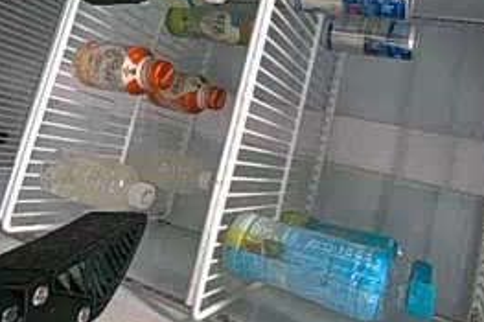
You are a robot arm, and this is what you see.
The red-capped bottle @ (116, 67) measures 2.2 in across.
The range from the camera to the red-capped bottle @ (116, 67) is 19.9 in.
